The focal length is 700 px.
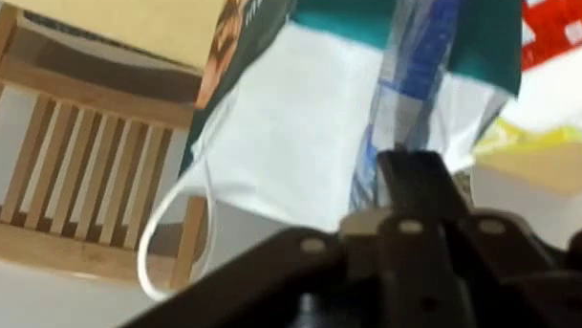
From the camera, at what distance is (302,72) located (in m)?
0.53

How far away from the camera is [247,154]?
48.3 centimetres

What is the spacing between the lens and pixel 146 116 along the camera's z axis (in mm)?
1409

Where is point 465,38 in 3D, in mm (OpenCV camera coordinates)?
(77, -55, 307)

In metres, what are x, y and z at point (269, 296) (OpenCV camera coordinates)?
(-0.003, 0.020, 0.107)

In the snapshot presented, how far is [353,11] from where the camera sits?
28.9cm

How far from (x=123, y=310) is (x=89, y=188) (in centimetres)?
23.8

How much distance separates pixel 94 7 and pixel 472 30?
50.6 cm

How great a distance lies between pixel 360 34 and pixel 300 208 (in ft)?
0.69

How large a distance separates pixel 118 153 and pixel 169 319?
1289 millimetres

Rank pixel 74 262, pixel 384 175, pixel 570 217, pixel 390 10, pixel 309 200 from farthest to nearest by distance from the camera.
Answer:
1. pixel 74 262
2. pixel 570 217
3. pixel 309 200
4. pixel 390 10
5. pixel 384 175

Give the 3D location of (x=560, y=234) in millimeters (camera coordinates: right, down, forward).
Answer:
(403, 105, 1055)

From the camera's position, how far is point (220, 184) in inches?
18.34

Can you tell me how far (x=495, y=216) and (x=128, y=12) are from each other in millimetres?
646

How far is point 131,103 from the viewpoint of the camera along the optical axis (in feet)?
4.62

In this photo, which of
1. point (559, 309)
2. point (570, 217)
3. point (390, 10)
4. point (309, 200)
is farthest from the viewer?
point (570, 217)

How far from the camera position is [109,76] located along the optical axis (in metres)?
1.45

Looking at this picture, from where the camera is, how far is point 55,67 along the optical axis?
4.657 feet

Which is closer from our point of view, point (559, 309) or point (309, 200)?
point (559, 309)

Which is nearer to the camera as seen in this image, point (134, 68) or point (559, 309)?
point (559, 309)

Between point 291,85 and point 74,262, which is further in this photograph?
point 74,262

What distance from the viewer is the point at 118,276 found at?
1.26 metres

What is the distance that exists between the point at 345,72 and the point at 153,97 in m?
1.00
